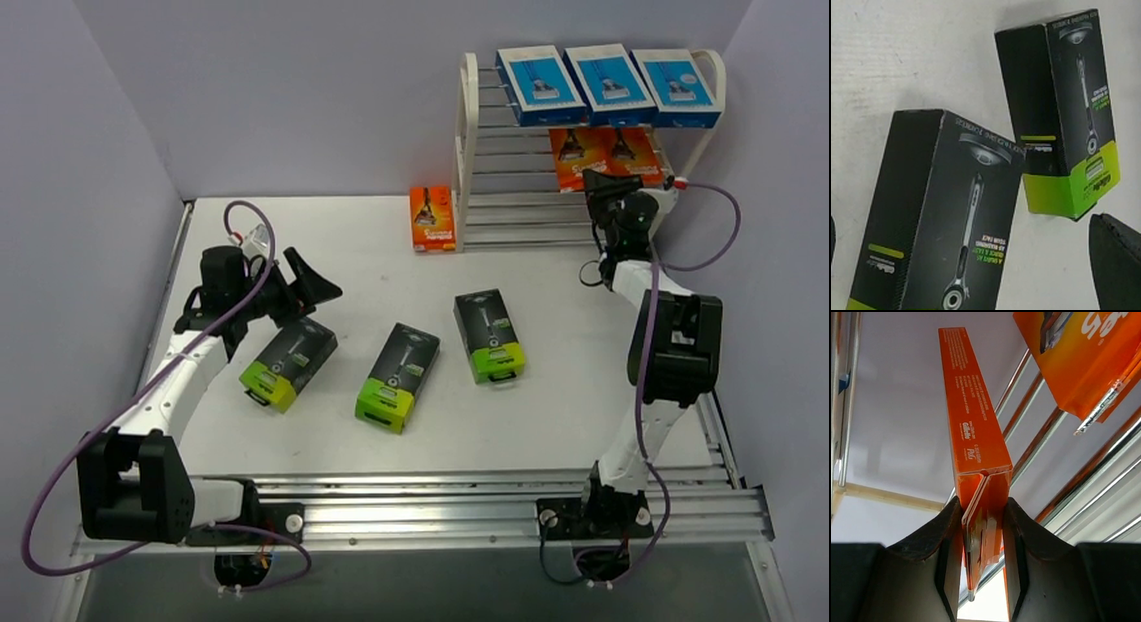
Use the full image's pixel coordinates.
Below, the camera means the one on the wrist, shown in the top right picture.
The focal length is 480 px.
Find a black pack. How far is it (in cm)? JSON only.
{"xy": [939, 234], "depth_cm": 32.1}
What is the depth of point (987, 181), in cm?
35.3
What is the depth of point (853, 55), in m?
0.33
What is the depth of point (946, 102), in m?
0.39
